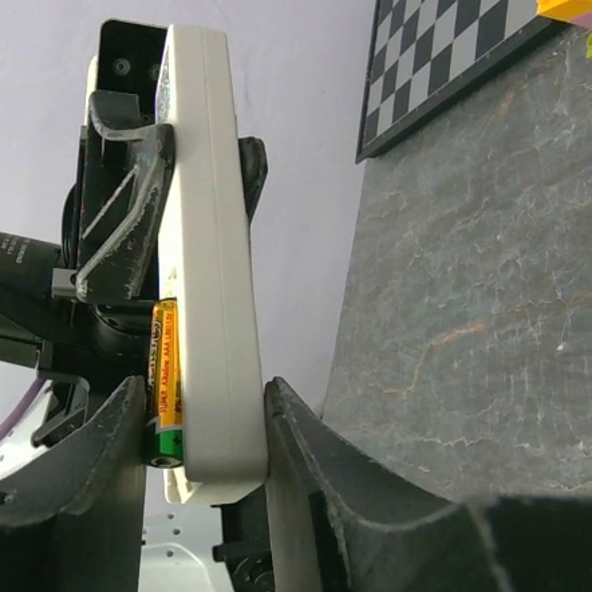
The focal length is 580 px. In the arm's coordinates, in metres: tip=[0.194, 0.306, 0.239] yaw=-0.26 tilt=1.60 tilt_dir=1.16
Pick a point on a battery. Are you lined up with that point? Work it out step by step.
Battery: at (164, 449)
Spot straight below the gripper: right of the image
Offset right in the image ≈ 0.002 m
Offset up in the image ≈ -0.022 m
Image right, in the arm's axes = (cos(yaw), sin(yaw)) = (cos(-0.26), sin(-0.26)) = (0.966, -0.257)
Image up, in the arm's axes = (-sin(yaw), cos(yaw)) = (0.257, 0.966)
Move = offset right × image right + offset up × image up = 0.002 × (0.966, -0.257) + (-0.022) × (0.257, 0.966) = (-0.004, -0.022) m
Goal = tip + move = (0.194, 0.306) + (-0.004, -0.022) = (0.190, 0.284) m
Distance to move = √((-0.004)² + (-0.022)²) = 0.022 m
Lined up (within 0.02 m)? 0.022 ≥ 0.02, so no
